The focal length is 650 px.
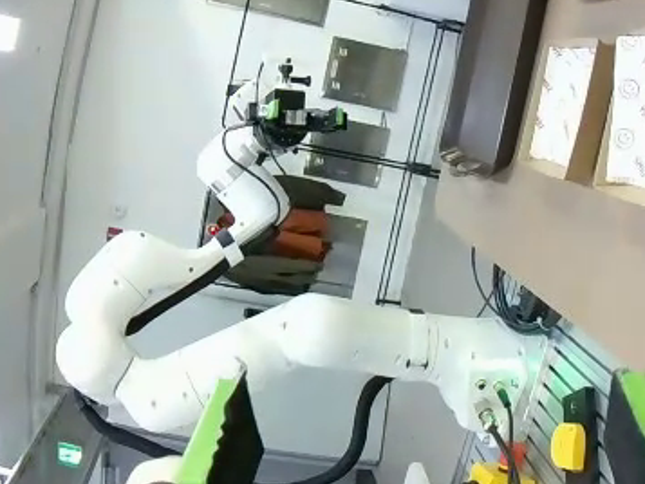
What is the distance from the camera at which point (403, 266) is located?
452.3 cm

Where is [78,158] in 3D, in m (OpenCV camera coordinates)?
(-1.694, -0.555, 4.291)

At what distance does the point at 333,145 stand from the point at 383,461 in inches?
85.72

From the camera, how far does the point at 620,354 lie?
0.509m

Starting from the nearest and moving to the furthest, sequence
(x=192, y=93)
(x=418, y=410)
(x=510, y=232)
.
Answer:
(x=510, y=232) → (x=418, y=410) → (x=192, y=93)

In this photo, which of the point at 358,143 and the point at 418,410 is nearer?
the point at 418,410

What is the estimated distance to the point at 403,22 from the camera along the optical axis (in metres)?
4.285

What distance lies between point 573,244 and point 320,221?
358.4cm

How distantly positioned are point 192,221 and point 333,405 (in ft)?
5.310

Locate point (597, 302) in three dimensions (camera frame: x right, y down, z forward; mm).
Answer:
(250, 58, 562)

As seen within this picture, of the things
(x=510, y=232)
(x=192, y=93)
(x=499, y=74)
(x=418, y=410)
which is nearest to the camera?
(x=510, y=232)

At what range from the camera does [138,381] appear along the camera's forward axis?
96.8cm

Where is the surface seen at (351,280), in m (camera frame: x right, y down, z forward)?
(0.196, 0.269, 4.519)

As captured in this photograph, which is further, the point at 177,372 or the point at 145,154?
the point at 145,154

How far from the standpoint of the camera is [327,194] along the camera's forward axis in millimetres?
4219

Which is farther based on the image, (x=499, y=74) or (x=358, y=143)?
(x=358, y=143)

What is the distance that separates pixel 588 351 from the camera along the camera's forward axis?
2.666 feet

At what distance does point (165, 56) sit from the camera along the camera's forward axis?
4235 millimetres

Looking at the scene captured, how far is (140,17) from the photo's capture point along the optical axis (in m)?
4.188

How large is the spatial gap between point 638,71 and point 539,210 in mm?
247

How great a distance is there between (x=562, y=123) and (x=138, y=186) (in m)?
4.004

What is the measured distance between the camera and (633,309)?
50.3cm

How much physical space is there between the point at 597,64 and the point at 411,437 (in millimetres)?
3492
